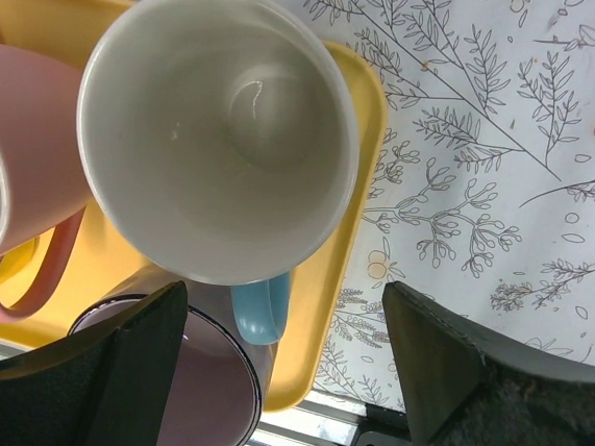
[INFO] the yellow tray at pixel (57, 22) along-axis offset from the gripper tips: 136 mm
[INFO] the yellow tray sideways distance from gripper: 117 mm to the left
